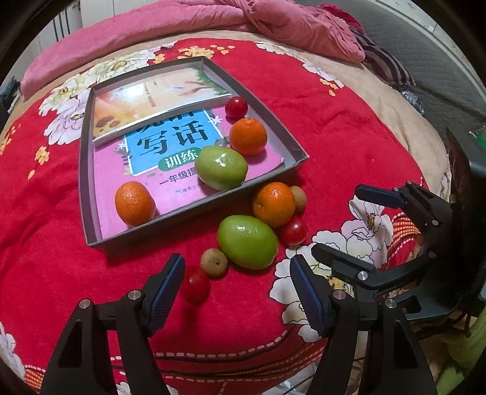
[request] Tearing strips off a print of this image starting at its bottom, which of the small red fruit near <237, 106> or the red tomato near <292, 233> is torn away first?
[reply] the red tomato
[request] If a printer prints this photo starting from its top edge, which of the small red fruit near <237, 106> or the green fruit near <247, 240> gets printed first?
[reply] the small red fruit
